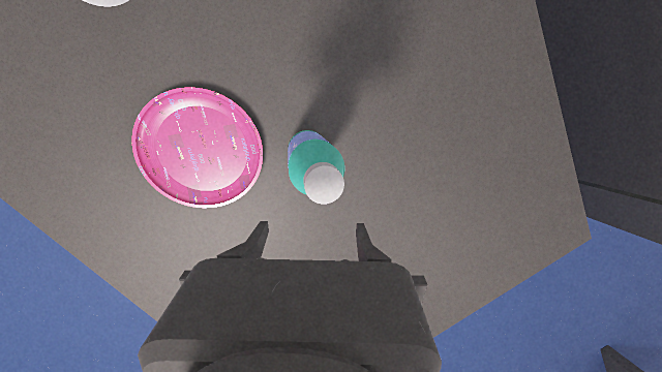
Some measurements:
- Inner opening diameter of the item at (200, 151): 13.9cm
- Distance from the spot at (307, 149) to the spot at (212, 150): 16.3cm
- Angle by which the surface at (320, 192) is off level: 0 deg
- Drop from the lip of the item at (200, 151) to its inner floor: 1.1cm
